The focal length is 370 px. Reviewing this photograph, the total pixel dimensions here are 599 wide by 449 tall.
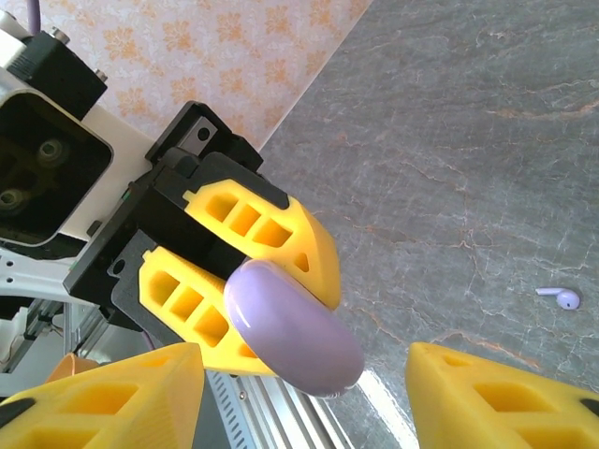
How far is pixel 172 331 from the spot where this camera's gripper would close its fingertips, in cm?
5.1

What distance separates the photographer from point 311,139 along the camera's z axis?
2.084 feet

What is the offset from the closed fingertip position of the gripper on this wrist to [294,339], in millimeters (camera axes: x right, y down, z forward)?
(-3, -5, 2)

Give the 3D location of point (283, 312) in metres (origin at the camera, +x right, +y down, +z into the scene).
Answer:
(-0.005, 0.024, 0.097)

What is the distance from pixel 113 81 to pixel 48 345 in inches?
39.58

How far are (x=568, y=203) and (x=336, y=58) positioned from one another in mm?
482

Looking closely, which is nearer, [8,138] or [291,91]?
[8,138]

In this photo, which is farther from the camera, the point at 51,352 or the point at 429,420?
the point at 51,352

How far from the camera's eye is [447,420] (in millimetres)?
68

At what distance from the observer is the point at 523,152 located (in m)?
0.390

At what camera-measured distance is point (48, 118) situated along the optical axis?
0.329 feet

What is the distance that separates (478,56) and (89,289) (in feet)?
1.695

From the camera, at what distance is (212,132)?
16.5cm

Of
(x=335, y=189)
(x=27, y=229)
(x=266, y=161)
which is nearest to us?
(x=27, y=229)

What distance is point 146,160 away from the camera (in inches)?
6.13

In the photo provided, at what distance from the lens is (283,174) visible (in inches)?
25.56

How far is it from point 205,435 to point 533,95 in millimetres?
623

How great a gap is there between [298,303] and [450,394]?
0.045 meters

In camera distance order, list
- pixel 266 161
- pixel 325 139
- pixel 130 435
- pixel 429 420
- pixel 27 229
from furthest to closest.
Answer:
pixel 266 161 → pixel 325 139 → pixel 27 229 → pixel 429 420 → pixel 130 435

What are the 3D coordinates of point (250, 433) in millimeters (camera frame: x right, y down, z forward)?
(-70, 281, 480)

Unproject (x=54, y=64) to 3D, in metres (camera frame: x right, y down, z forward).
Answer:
(-0.072, -0.046, 0.106)

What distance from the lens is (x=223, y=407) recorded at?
53.0cm

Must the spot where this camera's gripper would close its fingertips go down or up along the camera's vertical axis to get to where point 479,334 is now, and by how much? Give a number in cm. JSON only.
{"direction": "down", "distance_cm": 7.4}

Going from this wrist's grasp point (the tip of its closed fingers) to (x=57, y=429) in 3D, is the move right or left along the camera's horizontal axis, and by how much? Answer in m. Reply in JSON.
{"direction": "left", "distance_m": 0.039}

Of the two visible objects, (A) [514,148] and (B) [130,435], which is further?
(A) [514,148]

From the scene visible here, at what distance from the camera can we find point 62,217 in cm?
12.1
